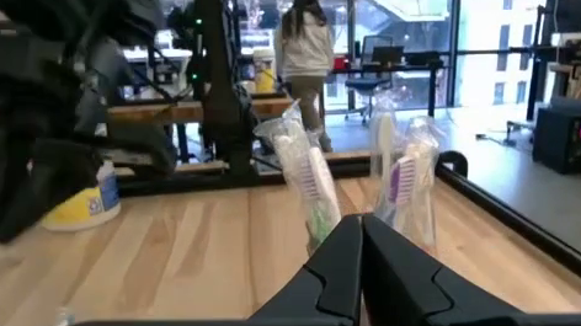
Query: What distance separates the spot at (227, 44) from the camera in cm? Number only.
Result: 65.1
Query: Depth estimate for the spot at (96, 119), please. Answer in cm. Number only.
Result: 34.5
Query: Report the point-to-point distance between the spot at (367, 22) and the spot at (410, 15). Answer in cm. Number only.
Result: 52.7
